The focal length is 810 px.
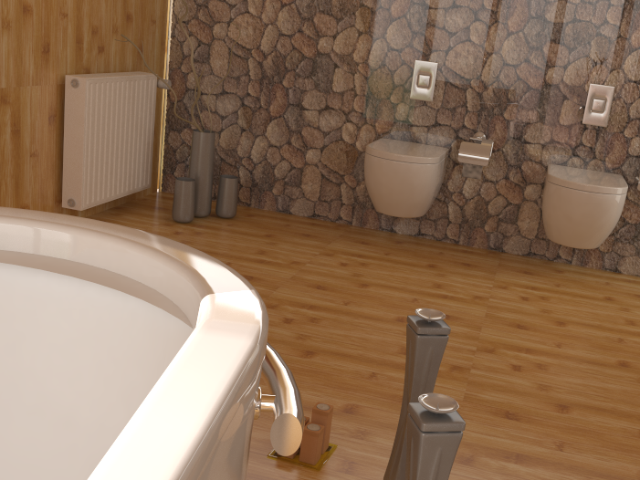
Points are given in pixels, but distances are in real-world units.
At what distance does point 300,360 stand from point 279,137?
2078 mm

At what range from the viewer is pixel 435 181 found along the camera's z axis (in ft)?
12.9

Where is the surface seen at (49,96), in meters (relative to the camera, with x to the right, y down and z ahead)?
(-1.17, -0.62, 3.58)

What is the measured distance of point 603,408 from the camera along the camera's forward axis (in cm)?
252

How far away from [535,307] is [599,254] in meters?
0.89

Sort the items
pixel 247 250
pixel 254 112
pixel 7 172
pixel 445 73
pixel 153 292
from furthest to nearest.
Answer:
pixel 254 112 → pixel 445 73 → pixel 247 250 → pixel 7 172 → pixel 153 292

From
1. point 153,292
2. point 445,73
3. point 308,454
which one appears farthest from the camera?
point 445,73

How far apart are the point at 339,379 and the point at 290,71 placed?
2.29 m

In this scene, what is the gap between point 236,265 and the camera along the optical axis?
355 cm

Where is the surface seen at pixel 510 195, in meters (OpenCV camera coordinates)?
(1.00, -0.23, 4.20)

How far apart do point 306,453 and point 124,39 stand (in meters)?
2.76

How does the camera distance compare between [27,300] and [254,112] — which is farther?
[254,112]

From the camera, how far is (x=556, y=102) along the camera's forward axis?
13.2ft

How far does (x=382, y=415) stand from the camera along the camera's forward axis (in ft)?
7.60

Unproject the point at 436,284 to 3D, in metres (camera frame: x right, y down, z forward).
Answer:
(0.52, 0.20, 3.61)

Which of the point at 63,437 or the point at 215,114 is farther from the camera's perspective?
the point at 215,114

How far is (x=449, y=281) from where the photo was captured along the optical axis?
3675 millimetres

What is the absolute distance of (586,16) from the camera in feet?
12.8

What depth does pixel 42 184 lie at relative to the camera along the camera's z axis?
3.64 metres

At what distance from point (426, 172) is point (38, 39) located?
1.80 m

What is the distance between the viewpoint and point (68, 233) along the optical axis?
1.33 m

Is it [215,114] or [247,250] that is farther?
[215,114]

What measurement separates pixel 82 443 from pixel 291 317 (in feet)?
5.57
